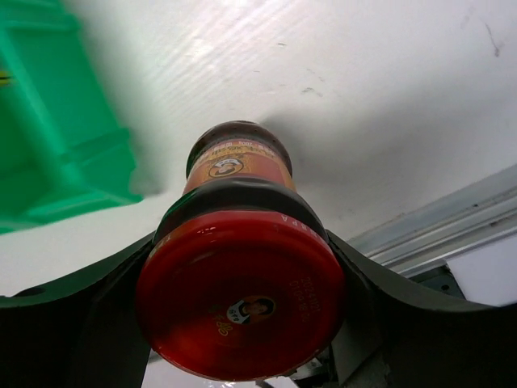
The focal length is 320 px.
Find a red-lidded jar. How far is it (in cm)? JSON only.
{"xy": [241, 284], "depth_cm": 9.0}
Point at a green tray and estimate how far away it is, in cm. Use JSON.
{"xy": [67, 161], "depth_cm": 20.8}
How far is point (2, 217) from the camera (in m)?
0.265
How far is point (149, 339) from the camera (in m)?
0.096
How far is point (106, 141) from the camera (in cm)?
24.2
